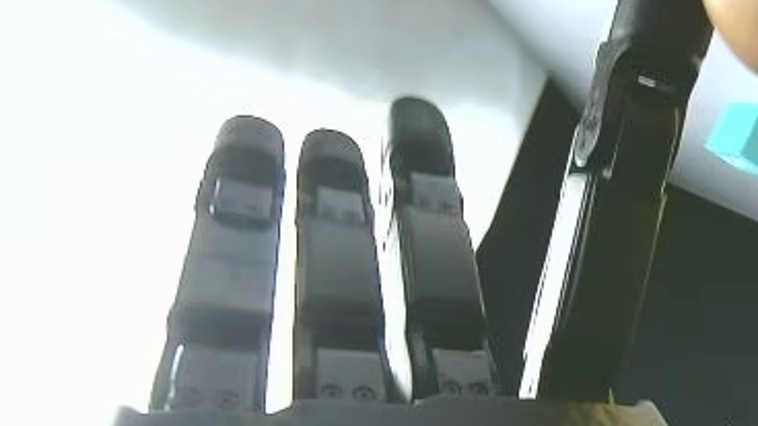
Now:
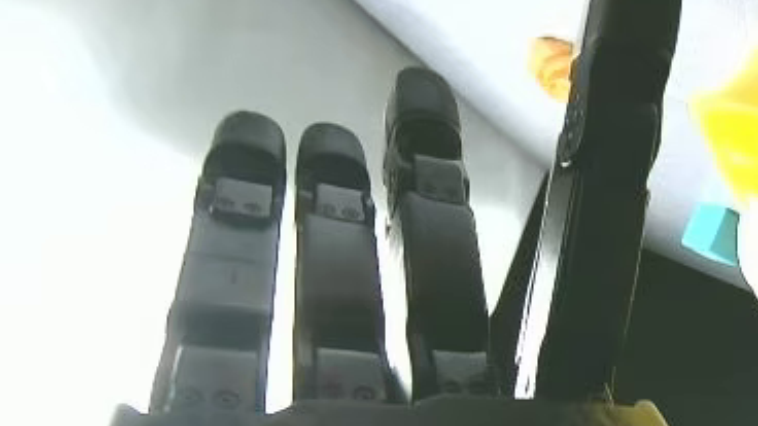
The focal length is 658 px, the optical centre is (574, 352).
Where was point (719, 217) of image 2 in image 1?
[752, 118]
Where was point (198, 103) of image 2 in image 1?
out of view
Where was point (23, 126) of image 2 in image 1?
out of view
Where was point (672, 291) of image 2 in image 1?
[680, 217]
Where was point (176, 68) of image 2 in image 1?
out of view
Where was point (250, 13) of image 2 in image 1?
out of view
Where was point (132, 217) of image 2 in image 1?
[57, 79]
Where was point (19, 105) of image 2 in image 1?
out of view
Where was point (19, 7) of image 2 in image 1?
out of view
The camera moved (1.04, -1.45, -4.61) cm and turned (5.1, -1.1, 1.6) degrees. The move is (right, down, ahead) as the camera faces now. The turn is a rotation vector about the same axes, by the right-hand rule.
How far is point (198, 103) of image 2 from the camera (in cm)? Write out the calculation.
In image 1: out of view, so can't triangulate
Estimated depth ≈ 30.2 cm
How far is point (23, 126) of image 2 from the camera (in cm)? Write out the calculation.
In image 1: out of view, so can't triangulate
Estimated depth ≈ 24.8 cm
